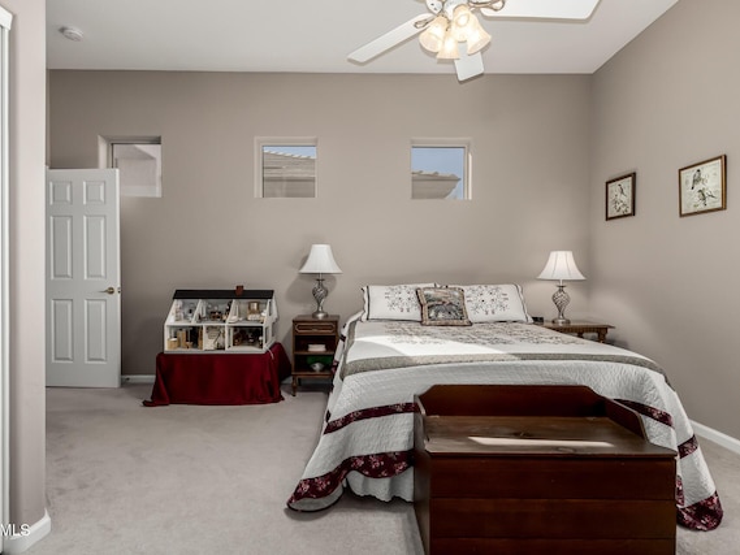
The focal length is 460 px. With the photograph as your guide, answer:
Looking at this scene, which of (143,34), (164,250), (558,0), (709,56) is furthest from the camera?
(164,250)

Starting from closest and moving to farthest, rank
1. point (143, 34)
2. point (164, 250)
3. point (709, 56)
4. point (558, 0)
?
point (558, 0) → point (709, 56) → point (143, 34) → point (164, 250)

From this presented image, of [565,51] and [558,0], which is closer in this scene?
[558,0]

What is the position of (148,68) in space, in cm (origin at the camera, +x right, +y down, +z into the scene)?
(-199, -189, 407)

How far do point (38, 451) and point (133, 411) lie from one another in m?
1.70

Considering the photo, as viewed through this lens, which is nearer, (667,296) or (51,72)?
(667,296)

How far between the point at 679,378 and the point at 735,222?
1.13 metres

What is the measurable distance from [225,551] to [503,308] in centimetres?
265

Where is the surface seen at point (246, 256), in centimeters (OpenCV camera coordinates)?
(-114, -19, 420)

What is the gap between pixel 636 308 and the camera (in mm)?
3668

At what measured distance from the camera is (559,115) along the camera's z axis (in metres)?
4.31

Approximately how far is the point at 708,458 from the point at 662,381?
1.01m

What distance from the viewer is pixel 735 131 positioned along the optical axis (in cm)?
276

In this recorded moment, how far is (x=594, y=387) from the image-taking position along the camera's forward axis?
2108mm

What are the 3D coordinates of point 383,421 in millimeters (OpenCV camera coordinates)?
(57, 649, 2068)

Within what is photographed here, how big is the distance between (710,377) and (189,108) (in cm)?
455

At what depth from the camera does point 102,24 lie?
3340 mm

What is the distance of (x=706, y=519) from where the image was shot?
75.7 inches

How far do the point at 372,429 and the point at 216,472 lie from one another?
3.02 feet

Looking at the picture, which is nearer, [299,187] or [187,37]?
[187,37]

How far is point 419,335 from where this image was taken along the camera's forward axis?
9.24ft

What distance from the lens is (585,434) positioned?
175 centimetres

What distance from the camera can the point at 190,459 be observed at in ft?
8.24
